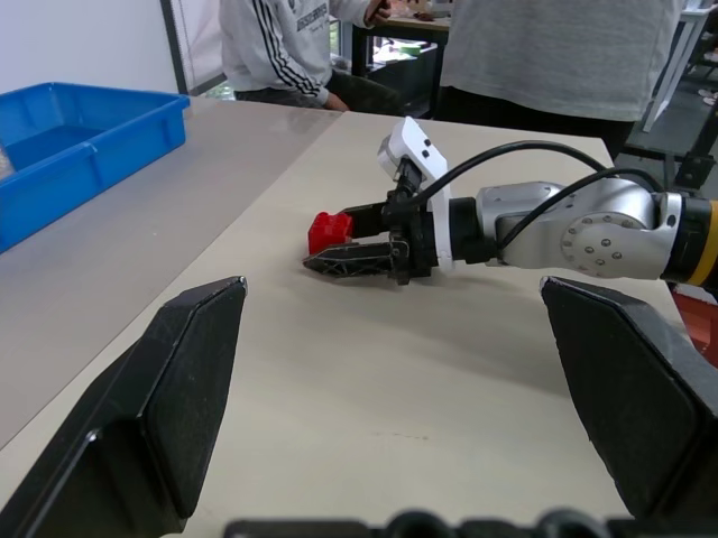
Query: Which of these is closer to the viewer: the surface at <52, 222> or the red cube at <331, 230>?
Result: Going with the red cube at <331, 230>.
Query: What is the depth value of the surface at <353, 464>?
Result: Roughly 235 mm.
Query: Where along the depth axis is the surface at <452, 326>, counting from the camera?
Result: Roughly 316 mm.
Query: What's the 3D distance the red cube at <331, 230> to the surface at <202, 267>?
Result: 118 mm
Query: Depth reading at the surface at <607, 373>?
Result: The camera is 78 mm from the surface at <607, 373>.
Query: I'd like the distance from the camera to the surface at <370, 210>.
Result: Roughly 358 mm from the viewpoint.
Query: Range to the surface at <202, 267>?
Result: 378 mm or so.
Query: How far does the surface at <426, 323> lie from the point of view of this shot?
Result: The camera is 319 mm from the surface at <426, 323>.
